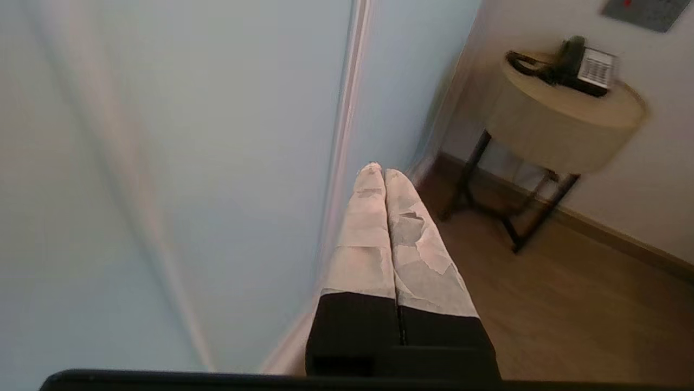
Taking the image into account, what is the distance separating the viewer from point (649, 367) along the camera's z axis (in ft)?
3.666

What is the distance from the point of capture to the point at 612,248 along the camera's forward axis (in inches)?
59.39

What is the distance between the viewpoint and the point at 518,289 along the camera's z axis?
1265mm

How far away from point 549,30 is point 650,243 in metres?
1.057

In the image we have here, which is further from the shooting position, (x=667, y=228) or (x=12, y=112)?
(x=667, y=228)

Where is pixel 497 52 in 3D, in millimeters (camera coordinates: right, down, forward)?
(542, -520, 1260)

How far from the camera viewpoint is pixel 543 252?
56.53 inches

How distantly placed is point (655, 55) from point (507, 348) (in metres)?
1.014

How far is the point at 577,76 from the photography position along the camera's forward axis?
97.1 centimetres

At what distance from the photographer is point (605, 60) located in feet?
3.540

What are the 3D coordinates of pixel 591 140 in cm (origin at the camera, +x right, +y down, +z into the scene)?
(62.4, -14.2, 88.9)

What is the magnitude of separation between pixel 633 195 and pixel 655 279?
0.355 m

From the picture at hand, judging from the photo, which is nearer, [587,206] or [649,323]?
[649,323]

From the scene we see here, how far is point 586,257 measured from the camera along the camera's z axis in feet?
4.752

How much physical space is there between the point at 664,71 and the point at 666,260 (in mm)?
874

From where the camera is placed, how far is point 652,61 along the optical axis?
106.1 centimetres
